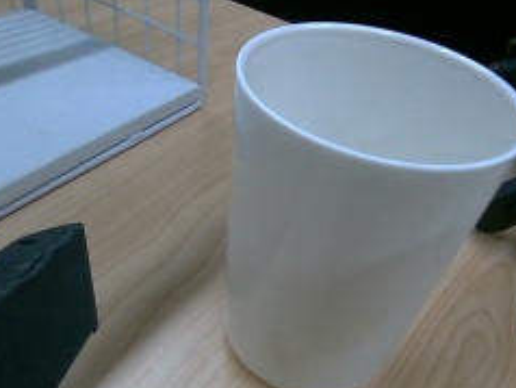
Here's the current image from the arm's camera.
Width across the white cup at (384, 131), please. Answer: Approximately 6.3 centimetres.
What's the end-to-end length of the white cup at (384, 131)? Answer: Approximately 11.1 centimetres.
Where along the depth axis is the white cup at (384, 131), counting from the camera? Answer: Approximately 15.2 centimetres.
